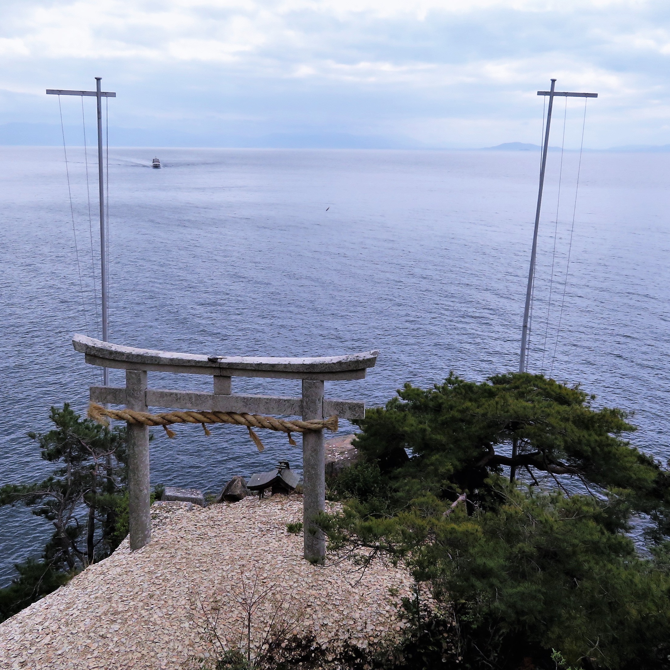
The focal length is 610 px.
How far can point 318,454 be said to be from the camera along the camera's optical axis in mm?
11125

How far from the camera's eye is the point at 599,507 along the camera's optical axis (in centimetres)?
1109

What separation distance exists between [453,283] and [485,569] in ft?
162

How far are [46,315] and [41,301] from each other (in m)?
3.81

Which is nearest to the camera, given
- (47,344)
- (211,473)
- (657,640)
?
(657,640)

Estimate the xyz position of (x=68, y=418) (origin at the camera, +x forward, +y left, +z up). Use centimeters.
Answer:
(1648, 718, -224)

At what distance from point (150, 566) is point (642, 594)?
26.7 feet

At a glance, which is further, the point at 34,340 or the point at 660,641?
the point at 34,340

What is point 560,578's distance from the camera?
8531mm

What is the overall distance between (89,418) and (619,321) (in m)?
39.7

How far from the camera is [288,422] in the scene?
34.8 feet

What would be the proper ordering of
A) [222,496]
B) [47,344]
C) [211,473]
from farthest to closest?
[47,344]
[211,473]
[222,496]

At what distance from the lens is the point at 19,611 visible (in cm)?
1480

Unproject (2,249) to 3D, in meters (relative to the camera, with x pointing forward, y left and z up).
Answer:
(62.25, 33.73, 8.65)

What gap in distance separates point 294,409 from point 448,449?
467 cm

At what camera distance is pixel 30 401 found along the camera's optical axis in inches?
1186

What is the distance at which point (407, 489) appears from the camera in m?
12.8

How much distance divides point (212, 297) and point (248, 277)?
321 inches

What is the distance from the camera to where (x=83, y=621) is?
1010 cm

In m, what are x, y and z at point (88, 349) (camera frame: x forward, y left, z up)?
(11.13, 4.48, -0.27)

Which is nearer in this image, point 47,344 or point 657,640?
point 657,640

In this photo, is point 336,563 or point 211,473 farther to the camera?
point 211,473

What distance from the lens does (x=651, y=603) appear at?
24.9 ft
